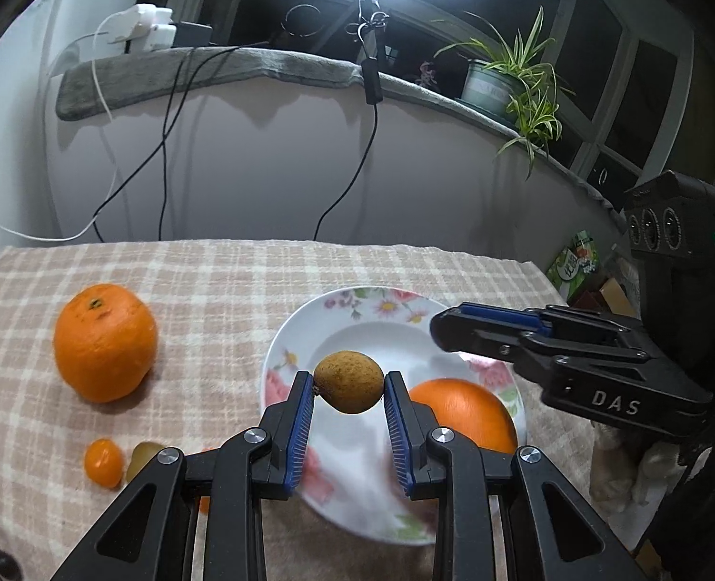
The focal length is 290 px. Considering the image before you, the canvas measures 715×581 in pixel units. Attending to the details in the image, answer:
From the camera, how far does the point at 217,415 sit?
15.0 centimetres

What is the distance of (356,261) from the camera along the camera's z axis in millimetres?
307

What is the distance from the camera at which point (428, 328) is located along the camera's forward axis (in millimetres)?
226

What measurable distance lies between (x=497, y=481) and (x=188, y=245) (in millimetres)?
292

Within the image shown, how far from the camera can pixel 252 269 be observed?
25.2cm

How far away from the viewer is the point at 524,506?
0.05 metres

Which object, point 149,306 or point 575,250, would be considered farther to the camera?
point 575,250

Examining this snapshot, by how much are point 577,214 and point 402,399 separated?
85.0 cm

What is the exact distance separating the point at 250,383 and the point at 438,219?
0.47 meters

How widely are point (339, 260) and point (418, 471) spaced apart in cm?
24.9

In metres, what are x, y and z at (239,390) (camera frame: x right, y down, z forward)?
(-0.075, 0.063, 0.167)

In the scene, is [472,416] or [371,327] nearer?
[472,416]

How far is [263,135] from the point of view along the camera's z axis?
34.7 centimetres

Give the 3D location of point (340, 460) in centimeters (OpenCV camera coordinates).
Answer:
(-0.9, 9.3, 14.2)

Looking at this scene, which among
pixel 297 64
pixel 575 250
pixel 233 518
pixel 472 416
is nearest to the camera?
pixel 233 518

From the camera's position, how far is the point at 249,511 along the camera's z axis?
1.90 inches

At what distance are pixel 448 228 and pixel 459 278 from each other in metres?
0.25

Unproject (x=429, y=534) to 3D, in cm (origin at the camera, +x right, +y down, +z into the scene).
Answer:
(3.6, 11.8, 10.3)

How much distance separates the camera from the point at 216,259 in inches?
9.77

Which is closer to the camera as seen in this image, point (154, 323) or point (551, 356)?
point (551, 356)

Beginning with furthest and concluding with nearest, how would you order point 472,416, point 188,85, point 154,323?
point 188,85 → point 154,323 → point 472,416

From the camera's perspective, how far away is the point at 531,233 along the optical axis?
0.64m

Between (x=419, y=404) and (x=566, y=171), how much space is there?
0.71 meters
